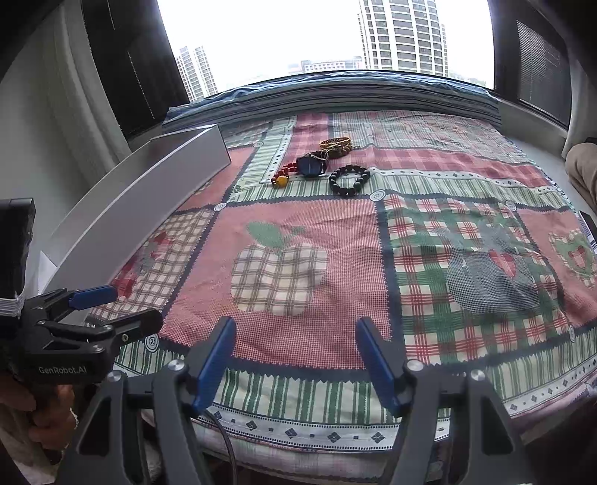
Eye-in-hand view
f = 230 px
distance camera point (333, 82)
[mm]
514 millimetres.
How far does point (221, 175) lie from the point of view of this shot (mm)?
438 millimetres.
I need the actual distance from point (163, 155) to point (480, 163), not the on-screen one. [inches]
31.5 inches.
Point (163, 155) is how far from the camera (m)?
0.548 metres.
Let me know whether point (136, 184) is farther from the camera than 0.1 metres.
Yep.
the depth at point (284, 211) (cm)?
31.6 centimetres.
